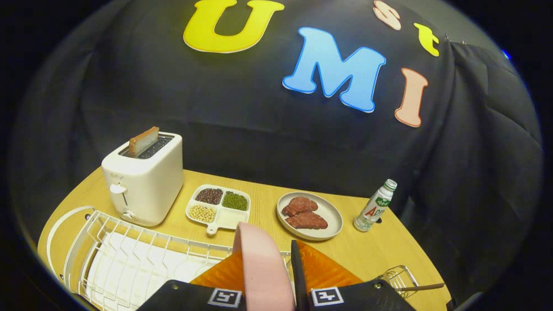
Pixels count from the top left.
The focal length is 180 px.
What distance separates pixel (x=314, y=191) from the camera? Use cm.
About 72.9 cm.
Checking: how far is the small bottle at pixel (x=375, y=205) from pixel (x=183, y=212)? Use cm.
About 51.0 cm.
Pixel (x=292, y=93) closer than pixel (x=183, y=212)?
No.
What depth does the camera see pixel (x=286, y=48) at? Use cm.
About 50.9 cm.
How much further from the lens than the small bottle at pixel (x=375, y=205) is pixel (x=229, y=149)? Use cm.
About 18.6 cm.
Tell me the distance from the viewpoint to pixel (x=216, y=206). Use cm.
About 42.9 cm.
